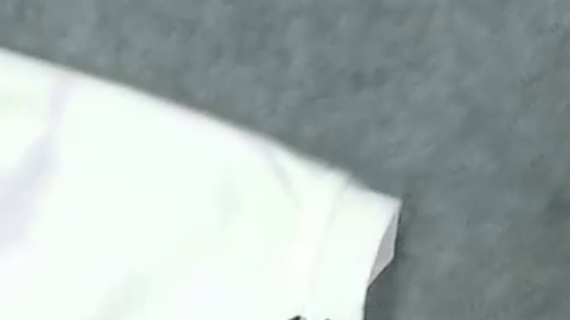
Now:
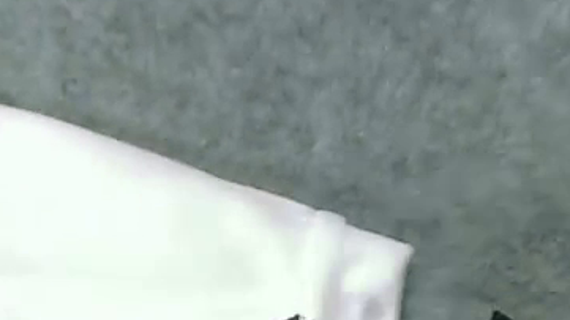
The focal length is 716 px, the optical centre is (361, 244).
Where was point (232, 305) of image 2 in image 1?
[232, 188]
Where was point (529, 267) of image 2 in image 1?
[459, 159]
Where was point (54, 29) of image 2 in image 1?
out of view
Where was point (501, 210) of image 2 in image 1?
[435, 115]
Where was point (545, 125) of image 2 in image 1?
[466, 49]
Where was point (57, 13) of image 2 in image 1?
out of view
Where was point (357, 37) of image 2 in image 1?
out of view
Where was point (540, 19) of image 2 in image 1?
out of view
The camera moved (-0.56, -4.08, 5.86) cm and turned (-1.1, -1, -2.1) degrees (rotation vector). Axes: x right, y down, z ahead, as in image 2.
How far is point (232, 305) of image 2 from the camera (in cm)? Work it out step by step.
In image 1: (232, 188)
Lens distortion: small
Without the rotation = (232, 188) rotated by (1.1, 1, 2.1) degrees = (247, 170)
Disparity in y = 170 - 305 = -135 px
Pixels from centre = 170 - 244 = -74 px
Depth = (focal length × move down - pixels from centre × move ahead) / disparity = (716 × (-4.08) - (-74) × 5.86) / (-135) = (-2921.28 - (-433.64)) / (-135) = -2487.64 / (-135) = 18.4 cm
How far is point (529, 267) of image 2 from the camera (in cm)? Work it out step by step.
In image 1: (459, 159)
Lens distortion: small
Without the rotation = (459, 159) rotated by (1.1, 1, 2.1) degrees = (475, 149)
Disparity in y = 149 - 267 = -118 px
Pixels from centre = 149 - 244 = -95 px
Depth = (focal length × move down - pixels from centre × move ahead) / disparity = (716 × (-4.08) - (-95) × 5.86) / (-118) = (-2921.28 - (-556.7)) / (-118) = -2364.58 / (-118) = 20.0 cm
